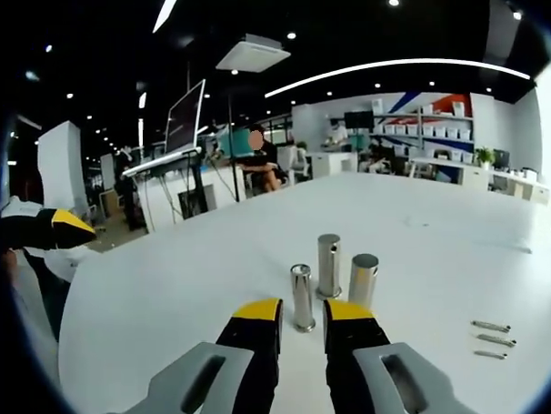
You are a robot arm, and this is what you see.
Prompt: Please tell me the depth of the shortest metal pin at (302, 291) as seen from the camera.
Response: The depth is 12 cm.

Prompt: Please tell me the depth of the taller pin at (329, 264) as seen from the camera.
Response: The depth is 15 cm.

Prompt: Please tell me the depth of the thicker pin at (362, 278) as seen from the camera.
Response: The depth is 11 cm.

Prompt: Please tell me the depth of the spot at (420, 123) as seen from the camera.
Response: The depth is 330 cm.

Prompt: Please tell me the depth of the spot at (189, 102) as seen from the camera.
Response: The depth is 58 cm.

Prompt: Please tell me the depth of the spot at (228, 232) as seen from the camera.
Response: The depth is 35 cm.

